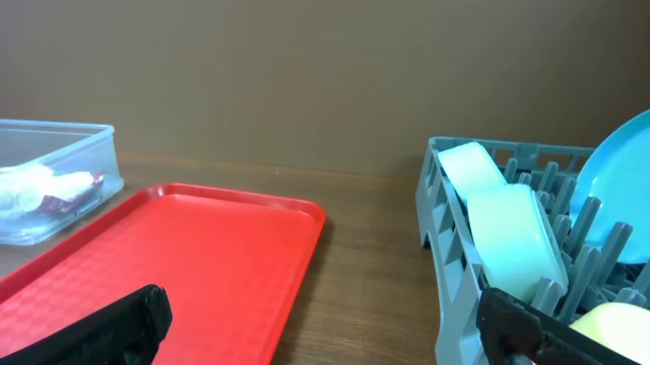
> How far should you strafe to line up with the red tray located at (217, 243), in cm?
left by 13.5
> how far in front of the tool tip is the red tray, along the approach
[cm]
27.7
